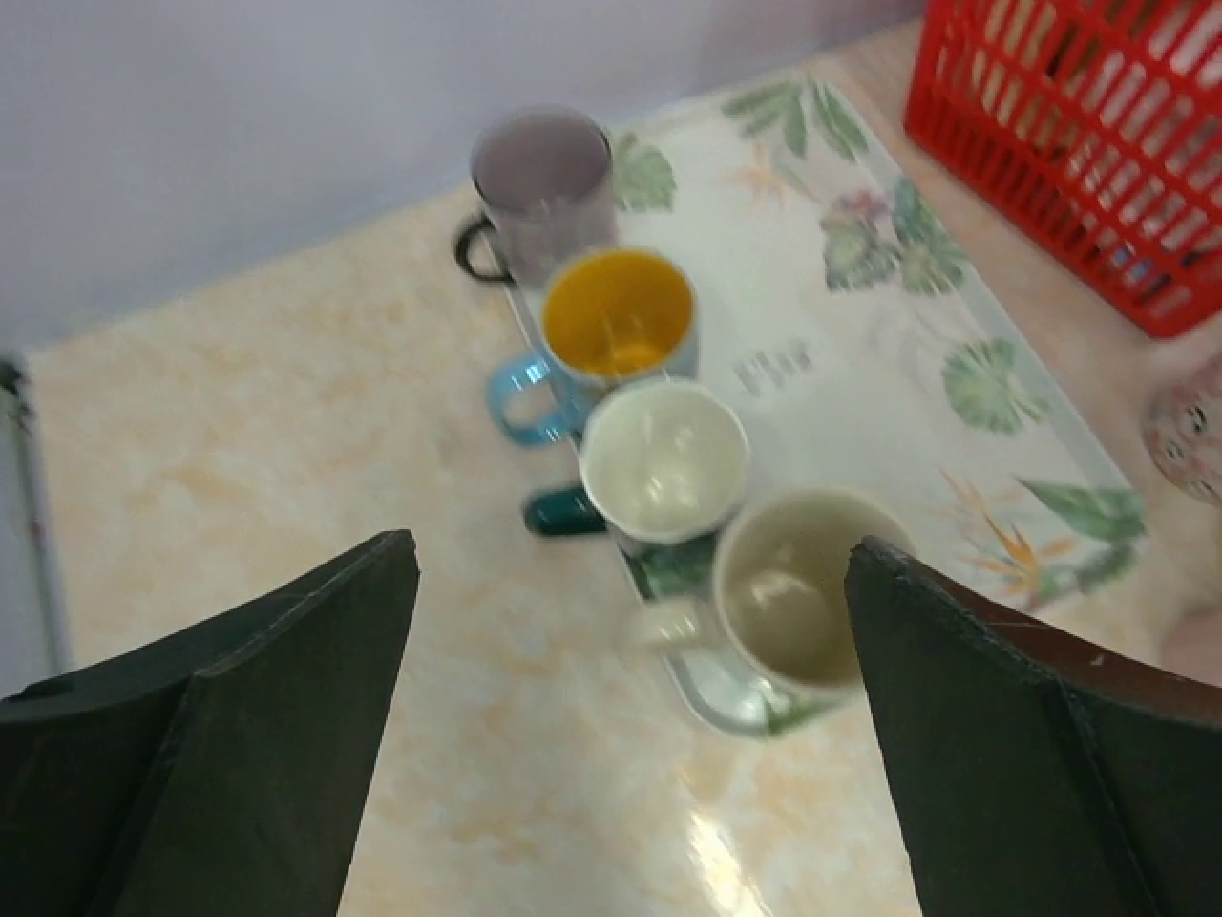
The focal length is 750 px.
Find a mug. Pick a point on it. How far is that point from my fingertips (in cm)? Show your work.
Where the fingertips would meet: at (625, 556), depth ≈ 14.9 cm
Mug: at (617, 325), depth ≈ 43.5 cm
Ahead = object depth - fingertip depth = 43.5 - 14.9 = 28.6 cm
Right of the fingertips ≈ -0.3 cm
Down from the fingertips ≈ -9.7 cm
Total distance = √(ahead² + right² + down²) = √(28.6² + (-0.3)² + (-9.7)²) = 30.2 cm
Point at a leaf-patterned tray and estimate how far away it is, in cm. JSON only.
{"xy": [875, 371], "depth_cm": 50.5}
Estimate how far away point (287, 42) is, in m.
0.450
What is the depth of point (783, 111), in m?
0.599
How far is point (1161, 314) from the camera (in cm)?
48.9
